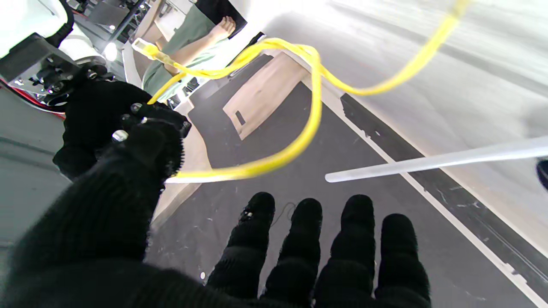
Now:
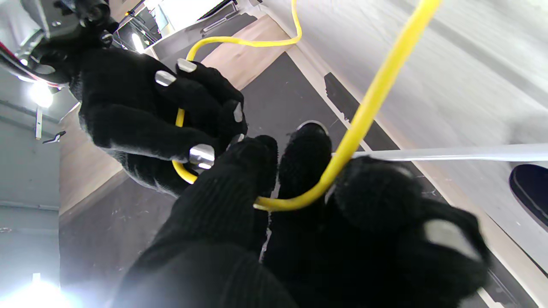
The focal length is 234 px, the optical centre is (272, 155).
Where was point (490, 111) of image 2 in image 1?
[496, 108]
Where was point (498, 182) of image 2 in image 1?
[536, 183]
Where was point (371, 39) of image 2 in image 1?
[367, 58]
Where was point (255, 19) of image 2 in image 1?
[272, 58]
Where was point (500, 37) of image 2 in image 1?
[475, 37]
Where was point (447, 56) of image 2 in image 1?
[437, 62]
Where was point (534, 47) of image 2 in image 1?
[509, 41]
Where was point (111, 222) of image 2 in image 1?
[157, 258]
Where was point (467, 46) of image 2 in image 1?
[450, 50]
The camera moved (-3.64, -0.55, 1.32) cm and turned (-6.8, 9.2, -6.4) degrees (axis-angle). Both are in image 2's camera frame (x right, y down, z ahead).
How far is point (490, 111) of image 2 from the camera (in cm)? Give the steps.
In image 1: (496, 108)
Lens distortion: small
With the camera's turn undone = (496, 108) rotated by (6.8, -9.2, 6.4) degrees = (442, 107)
Shift in x = 442 − 490 = -48 px
Pixels from centre = 442 − 272 = 170 px
Depth = (focal length × move right − pixels from centre × move ahead) / shift = (234 × (-3.64) − 170 × 1.32) / (-48) = (-851.76 − 224.4) / (-48) = -1076.16 / (-48) = 22.4 cm
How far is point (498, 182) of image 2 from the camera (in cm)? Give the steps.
In image 1: (536, 183)
Lens distortion: too large to triangulate
Depth by eye ≈ 29.2 cm
